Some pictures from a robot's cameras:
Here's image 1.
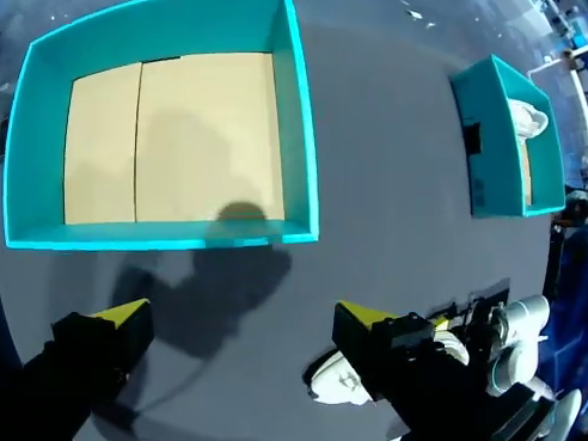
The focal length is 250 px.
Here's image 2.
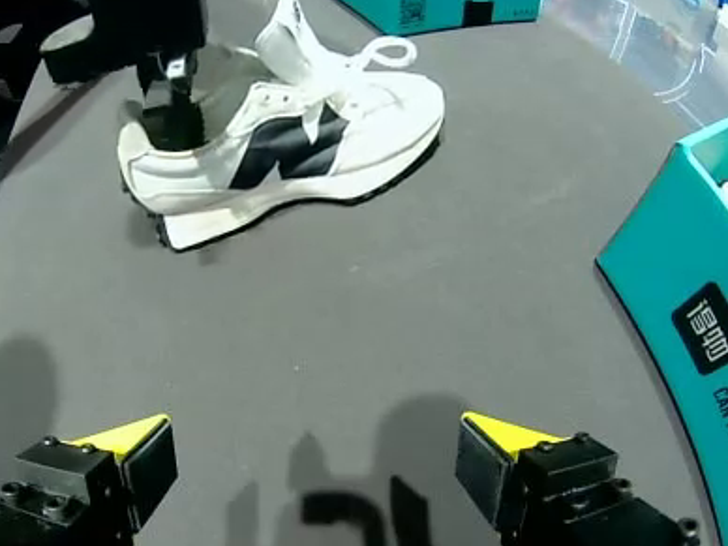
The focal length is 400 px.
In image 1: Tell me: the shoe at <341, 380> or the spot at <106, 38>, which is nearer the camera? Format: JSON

{"result": "spot at <106, 38>"}

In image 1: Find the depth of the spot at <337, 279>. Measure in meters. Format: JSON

{"result_m": 0.383}

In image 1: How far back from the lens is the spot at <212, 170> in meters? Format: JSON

{"result_m": 0.330}

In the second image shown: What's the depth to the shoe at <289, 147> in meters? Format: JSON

{"result_m": 0.283}

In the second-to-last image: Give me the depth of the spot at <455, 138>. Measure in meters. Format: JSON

{"result_m": 0.423}

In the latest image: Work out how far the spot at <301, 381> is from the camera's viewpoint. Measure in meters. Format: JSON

{"result_m": 0.263}

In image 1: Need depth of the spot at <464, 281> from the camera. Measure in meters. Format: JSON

{"result_m": 0.449}

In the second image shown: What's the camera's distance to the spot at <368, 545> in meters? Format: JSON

{"result_m": 0.208}

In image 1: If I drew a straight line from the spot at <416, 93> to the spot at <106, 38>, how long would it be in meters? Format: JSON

{"result_m": 0.525}

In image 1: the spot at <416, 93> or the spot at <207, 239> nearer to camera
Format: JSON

{"result": "spot at <207, 239>"}

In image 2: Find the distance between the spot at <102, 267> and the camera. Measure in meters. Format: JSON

{"result_m": 0.311}

